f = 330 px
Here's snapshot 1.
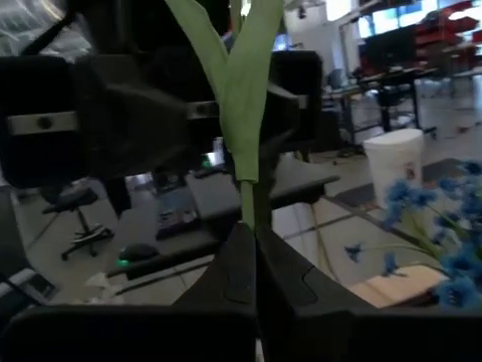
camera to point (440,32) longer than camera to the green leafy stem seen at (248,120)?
Yep
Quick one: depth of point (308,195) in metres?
1.05 m
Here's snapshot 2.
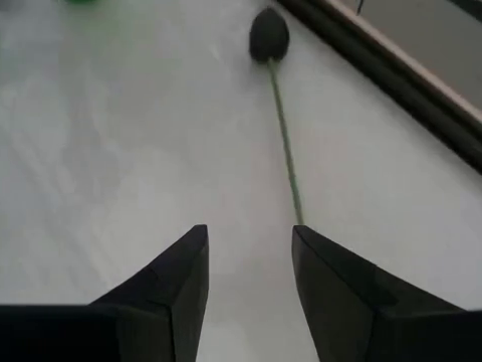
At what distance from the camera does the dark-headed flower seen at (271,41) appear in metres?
0.26 m
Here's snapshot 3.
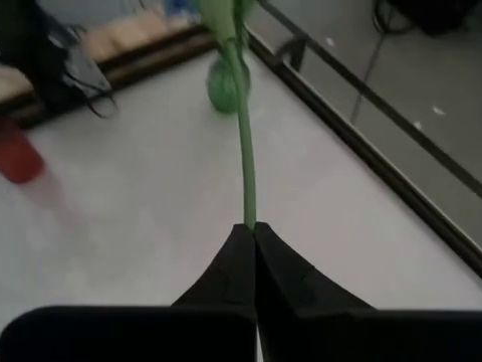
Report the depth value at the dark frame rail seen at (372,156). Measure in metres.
0.54 m
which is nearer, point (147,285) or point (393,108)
Point (147,285)
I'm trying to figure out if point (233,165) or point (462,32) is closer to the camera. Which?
Point (233,165)
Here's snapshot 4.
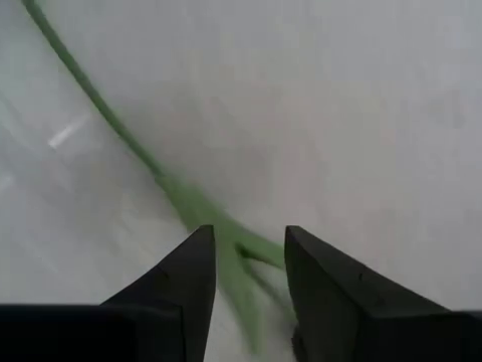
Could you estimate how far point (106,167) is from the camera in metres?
0.15 m
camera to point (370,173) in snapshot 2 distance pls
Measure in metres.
0.25 m
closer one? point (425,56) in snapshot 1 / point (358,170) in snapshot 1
Point (358,170) in snapshot 1
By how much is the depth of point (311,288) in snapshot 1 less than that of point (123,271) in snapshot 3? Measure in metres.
0.36 m
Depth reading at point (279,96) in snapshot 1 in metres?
0.13 m
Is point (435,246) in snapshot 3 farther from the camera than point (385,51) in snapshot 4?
Yep
